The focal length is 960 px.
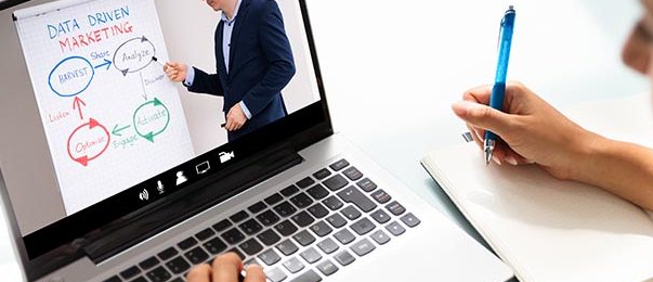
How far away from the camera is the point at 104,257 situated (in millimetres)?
832

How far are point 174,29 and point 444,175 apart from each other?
299 millimetres

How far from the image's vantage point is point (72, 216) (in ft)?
2.69

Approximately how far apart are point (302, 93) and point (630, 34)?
41cm

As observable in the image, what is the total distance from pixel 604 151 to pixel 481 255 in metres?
0.17

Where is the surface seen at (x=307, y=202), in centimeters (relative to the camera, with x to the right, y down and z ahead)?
(-2, 6, 90)

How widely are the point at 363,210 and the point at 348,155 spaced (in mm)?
79

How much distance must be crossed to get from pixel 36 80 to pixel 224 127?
0.60 feet

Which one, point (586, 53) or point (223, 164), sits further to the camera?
point (586, 53)

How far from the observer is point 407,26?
1.19 meters

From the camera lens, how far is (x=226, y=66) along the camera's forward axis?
878 mm

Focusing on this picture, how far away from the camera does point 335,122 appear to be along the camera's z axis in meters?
1.06

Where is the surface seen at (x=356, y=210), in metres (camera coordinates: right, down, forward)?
(0.03, 0.07, 0.89)

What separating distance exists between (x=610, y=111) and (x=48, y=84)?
1.88 feet

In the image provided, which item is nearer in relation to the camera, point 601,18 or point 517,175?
point 517,175

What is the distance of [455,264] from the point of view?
84 cm

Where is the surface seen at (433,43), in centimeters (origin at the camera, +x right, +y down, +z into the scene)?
(13, -12, 117)

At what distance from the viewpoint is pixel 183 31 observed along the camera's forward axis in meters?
0.85

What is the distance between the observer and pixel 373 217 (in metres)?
0.89

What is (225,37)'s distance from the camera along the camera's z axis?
87cm

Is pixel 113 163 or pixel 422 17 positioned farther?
pixel 422 17
